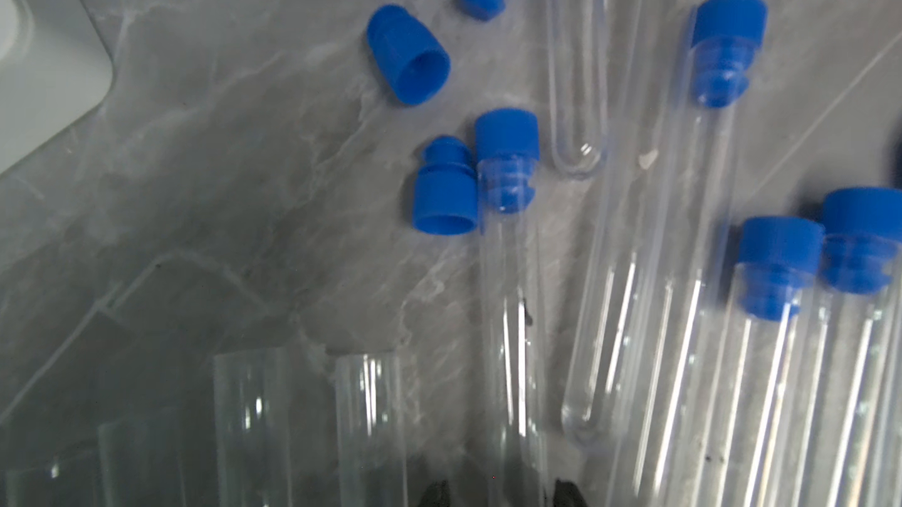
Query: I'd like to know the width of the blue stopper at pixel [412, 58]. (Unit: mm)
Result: roughly 15 mm
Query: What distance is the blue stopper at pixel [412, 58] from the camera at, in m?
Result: roughly 0.099 m
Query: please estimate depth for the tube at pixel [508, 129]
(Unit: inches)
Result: roughly 3.8 in
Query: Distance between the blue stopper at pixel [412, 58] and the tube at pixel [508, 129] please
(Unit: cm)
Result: roughly 2.8 cm
